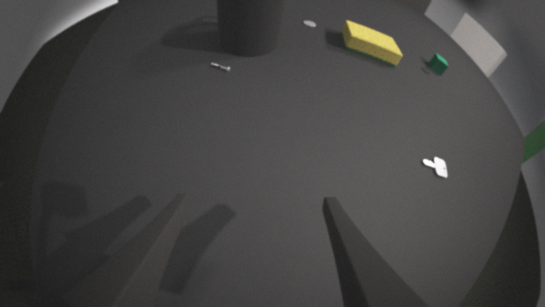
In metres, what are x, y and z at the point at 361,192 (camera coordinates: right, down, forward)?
(0.082, 0.036, 0.167)

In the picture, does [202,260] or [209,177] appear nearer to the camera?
[202,260]

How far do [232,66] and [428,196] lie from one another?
0.28 meters

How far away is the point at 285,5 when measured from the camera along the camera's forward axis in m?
0.35

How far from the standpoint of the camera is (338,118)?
0.671 ft

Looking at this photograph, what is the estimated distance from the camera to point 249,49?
0.743 feet

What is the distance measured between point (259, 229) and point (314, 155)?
0.273ft

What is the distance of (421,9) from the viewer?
2.387 ft

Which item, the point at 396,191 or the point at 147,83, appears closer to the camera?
the point at 396,191

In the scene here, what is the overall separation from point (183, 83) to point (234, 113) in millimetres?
81

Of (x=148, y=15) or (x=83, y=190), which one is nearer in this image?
(x=83, y=190)

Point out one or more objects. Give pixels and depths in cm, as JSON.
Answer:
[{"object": "sponge", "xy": [370, 43], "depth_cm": 25.6}, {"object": "bolt", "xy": [220, 66], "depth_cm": 21.9}, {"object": "cube", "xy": [438, 64], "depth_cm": 30.5}, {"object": "key", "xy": [437, 166], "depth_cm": 18.8}, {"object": "coin", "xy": [309, 23], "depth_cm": 30.9}]

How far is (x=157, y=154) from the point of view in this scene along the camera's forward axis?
16.2 centimetres

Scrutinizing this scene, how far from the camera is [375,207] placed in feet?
0.53

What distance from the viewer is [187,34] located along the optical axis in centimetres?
26.0

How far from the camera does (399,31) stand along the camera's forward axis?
0.40 meters

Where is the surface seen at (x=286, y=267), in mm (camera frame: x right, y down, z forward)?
(11, 86, 132)

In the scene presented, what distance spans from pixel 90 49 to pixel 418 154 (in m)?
0.60
